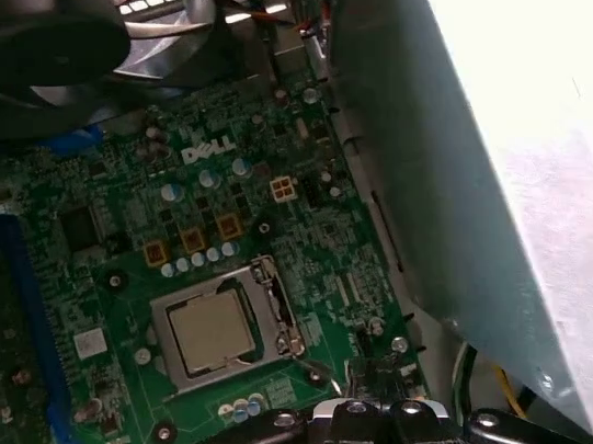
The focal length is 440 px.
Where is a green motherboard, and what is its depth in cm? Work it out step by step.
Pixel: (206, 254)
Edge pixels: (49, 319), (371, 223)
Apparent size = √((371 − 49)² + (319 − 223)²) = 336 px
True size ≈ 16.1 cm
Depth = focal length × true size / apparent size = 440 × 16.1 / 336 = 21.1 cm
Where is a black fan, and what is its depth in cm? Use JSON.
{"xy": [65, 35], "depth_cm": 11.1}
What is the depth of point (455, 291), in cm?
13.5
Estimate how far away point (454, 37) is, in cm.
8.0
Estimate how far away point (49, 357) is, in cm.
19.5
